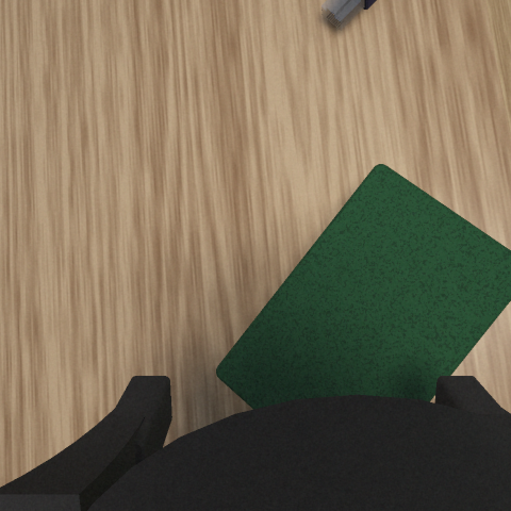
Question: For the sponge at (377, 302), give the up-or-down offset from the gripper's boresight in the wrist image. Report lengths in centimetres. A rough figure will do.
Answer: Up by 1cm.

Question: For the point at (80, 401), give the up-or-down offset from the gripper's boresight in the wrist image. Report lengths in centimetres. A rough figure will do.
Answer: Down by 5cm.

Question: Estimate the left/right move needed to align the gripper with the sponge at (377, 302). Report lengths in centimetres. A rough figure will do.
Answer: Right by 3cm.

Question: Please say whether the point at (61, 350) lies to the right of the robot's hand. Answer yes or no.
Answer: No.

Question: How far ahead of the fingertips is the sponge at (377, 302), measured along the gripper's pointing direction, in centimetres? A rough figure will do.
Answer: Approx. 4cm.

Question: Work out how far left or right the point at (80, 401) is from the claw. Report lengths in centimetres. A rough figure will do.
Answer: Left by 9cm.

